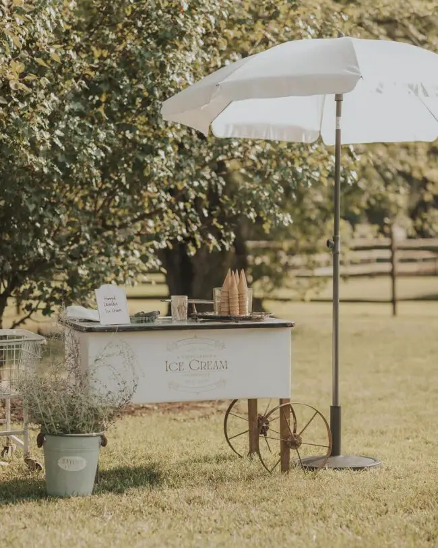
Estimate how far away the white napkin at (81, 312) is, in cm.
930.3
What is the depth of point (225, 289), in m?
9.42
